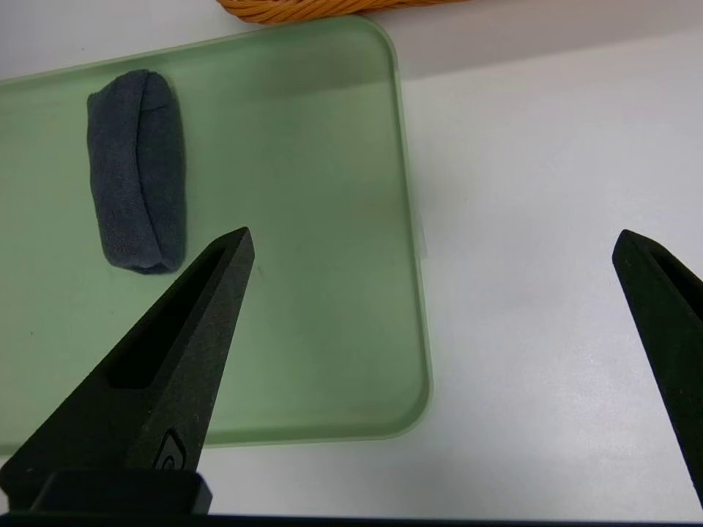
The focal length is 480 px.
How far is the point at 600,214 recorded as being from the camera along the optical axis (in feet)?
0.917

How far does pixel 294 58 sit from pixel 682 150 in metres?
0.252

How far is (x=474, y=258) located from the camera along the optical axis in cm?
29.7

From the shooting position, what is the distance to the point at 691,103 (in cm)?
26.8

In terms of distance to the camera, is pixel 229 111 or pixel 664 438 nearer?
pixel 664 438

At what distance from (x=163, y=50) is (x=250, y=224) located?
5.34 inches

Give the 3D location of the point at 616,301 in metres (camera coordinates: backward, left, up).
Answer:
(-0.277, -0.162, -0.024)

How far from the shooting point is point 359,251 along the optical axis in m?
0.313

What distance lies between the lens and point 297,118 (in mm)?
322

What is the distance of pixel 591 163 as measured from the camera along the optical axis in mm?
281

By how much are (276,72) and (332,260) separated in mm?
133

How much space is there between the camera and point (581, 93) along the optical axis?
282 mm

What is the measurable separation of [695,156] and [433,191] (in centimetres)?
15.8

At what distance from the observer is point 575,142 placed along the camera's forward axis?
28.3cm

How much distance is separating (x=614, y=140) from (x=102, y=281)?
357 millimetres

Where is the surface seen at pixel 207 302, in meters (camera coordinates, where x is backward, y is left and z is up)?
(-0.091, 0.027, -0.007)

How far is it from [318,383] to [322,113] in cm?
17.9

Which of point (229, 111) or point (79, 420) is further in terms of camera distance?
point (229, 111)

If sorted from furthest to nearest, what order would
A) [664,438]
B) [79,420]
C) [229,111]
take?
[229,111] > [664,438] > [79,420]

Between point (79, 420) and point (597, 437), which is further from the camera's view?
point (597, 437)

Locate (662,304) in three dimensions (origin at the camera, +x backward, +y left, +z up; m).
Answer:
(-0.088, -0.061, -0.008)

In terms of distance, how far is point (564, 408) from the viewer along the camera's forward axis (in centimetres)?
28.4

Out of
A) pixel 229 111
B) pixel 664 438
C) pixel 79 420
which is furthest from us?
pixel 229 111
